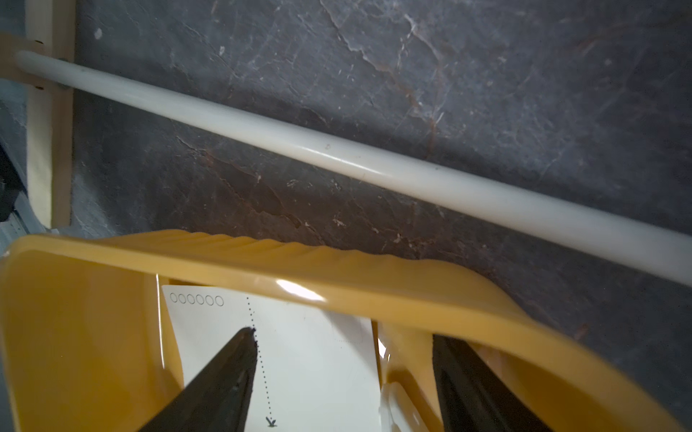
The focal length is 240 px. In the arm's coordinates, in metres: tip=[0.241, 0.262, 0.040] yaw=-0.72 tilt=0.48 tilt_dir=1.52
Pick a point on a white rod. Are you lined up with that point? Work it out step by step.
White rod: at (510, 212)
Where the gripper would land: (357, 314)
Gap right in the picture ≈ 0.056 m
Gap up in the picture ≈ 0.052 m
Picture right, in the arm's axes = (cos(yaw), sin(yaw)) = (cos(-0.72), sin(-0.72)) = (0.752, -0.659)
Picture up, in the arm's axes = (-sin(yaw), cos(yaw)) = (0.659, 0.752)
Move = gap right × picture right + gap up × picture up = 0.056 × (0.752, -0.659) + 0.052 × (0.659, 0.752) = (0.076, 0.002) m
Target = tip + move = (0.241, 0.262) + (0.076, 0.002) = (0.317, 0.264) m
Length of the move = √(0.076² + 0.002²) = 0.076 m
Lined up (within 0.02 m)? 0.076 ≥ 0.02, so no
